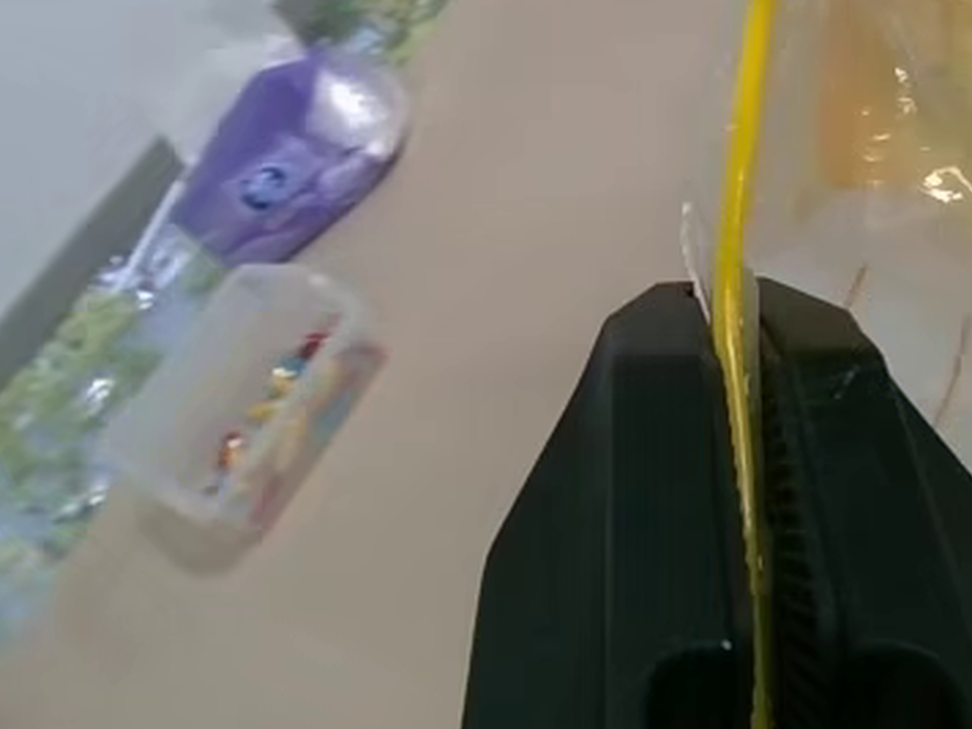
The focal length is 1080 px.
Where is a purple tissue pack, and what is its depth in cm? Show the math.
Position in the image: (312, 135)
Opposite edges: (225, 264), (363, 57)
Apparent span = √((363 - 225)² + (264 - 57)²) = 249 px
True span ≈ 13.6 cm
Distance from the camera = focal length × true span / apparent span = 1080 × 13.6 / 249 = 59.0 cm
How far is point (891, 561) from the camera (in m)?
0.062
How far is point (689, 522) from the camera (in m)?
0.064
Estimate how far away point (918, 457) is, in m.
0.069
